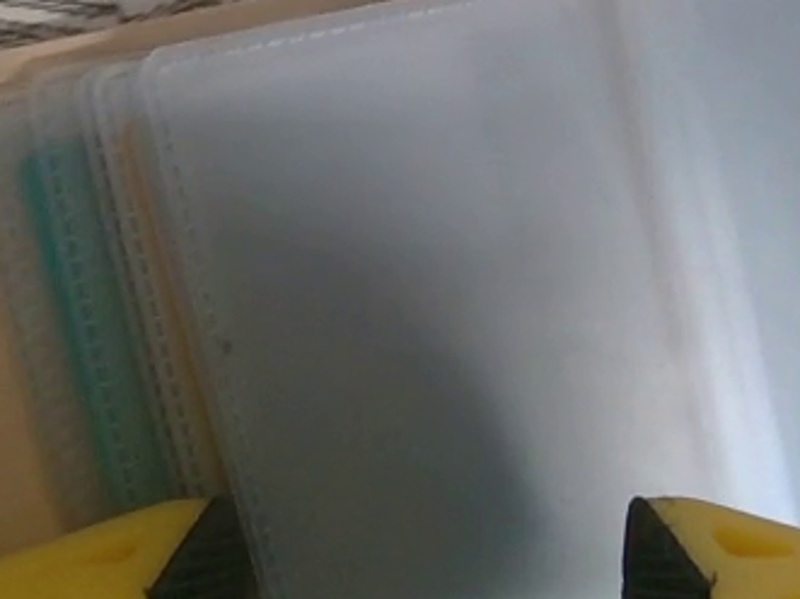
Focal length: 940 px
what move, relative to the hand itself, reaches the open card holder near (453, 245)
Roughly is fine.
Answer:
3 mm to the right, then 20 mm up, then 25 mm forward
